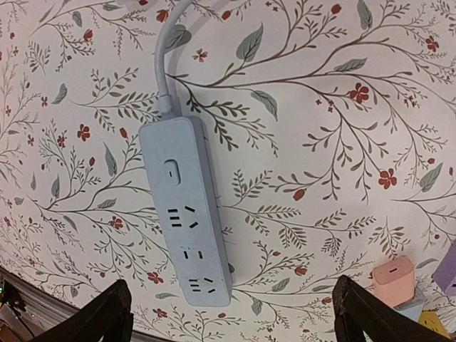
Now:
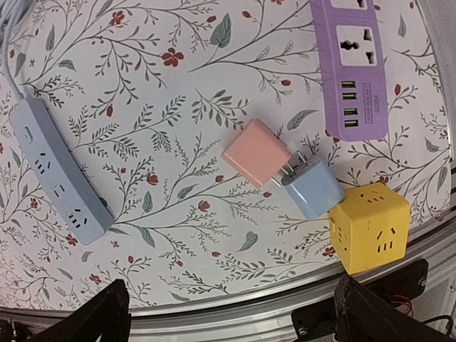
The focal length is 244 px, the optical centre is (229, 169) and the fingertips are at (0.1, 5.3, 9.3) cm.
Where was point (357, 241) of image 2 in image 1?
out of view
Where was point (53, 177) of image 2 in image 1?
[193, 239]
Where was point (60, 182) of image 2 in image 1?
[201, 248]
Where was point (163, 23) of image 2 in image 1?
[398, 138]
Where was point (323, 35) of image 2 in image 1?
out of view
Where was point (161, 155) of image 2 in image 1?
[323, 256]
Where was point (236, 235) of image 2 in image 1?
[332, 323]
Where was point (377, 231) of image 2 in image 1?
out of view
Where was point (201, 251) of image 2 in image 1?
[297, 327]
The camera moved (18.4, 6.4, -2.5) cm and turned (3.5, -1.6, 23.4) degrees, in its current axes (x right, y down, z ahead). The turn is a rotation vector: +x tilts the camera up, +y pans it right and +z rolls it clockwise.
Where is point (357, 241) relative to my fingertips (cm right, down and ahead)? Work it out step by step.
Same point in image 1: out of view, so can't triangulate
Estimated depth: about 17.0 cm
Right of the camera: about 10.2 cm
Down from the camera: about 5.8 cm
Offset = (right, down, depth) - fingertips = (10.2, 5.8, 17.0) - (0.1, 5.3, 9.3) = (10.1, 0.5, 7.7) cm
Is that point where the fingertips would close? no
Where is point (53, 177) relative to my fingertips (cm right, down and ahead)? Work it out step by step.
Same point in image 1: (193, 239)
Lens distortion: too large to triangulate
Estimated depth: about 20.6 cm
Right of the camera: about -18.1 cm
Down from the camera: about 0.8 cm
Offset = (right, down, depth) - fingertips = (-18.1, 0.8, 20.6) - (0.1, 5.3, 9.3) = (-18.2, -4.5, 11.3) cm
Is that point where the fingertips would close? no
